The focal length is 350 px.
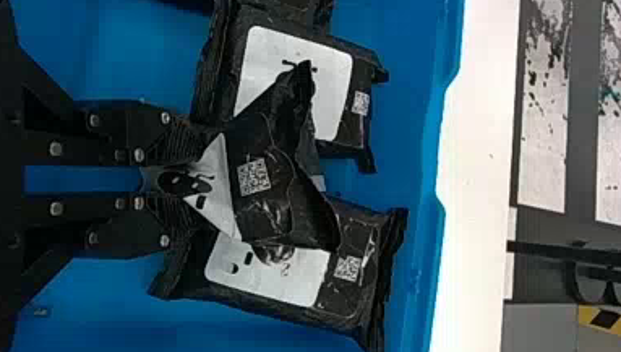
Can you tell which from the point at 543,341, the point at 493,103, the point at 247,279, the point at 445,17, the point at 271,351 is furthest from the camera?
the point at 543,341

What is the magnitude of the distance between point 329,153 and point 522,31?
1908 mm

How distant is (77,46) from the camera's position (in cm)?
19.2

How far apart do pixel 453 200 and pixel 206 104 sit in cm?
23.3

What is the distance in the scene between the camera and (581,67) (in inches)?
76.09

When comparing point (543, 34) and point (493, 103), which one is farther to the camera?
point (543, 34)

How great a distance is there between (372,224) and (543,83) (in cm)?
198.4

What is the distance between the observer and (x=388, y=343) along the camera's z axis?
209mm

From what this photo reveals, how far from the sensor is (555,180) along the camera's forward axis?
174.8cm

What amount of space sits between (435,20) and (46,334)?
11.31 inches

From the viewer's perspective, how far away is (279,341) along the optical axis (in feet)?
0.700

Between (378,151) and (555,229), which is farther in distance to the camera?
(555,229)

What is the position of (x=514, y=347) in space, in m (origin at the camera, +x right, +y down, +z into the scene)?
(0.901, 0.759, 1.516)

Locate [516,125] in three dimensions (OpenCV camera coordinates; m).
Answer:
(0.965, -0.236, 1.620)

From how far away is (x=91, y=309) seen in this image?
0.192m

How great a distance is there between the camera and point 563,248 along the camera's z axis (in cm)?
121.9

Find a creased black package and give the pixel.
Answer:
(281, 214)

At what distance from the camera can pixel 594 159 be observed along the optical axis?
1942 millimetres
